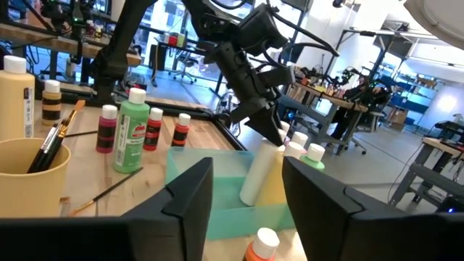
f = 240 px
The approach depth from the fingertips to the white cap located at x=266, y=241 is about 10 cm.
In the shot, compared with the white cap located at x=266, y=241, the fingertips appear higher.
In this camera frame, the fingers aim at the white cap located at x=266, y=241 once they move down.
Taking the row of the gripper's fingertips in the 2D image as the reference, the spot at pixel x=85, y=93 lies above it.
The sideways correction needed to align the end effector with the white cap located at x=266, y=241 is 3 cm to the right.
